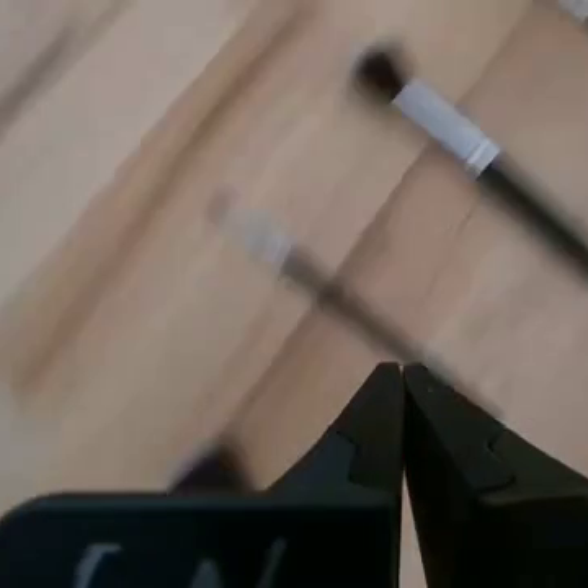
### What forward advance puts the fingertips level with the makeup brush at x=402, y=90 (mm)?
142 millimetres

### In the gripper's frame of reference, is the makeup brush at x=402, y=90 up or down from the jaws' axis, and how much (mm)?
up by 62 millimetres

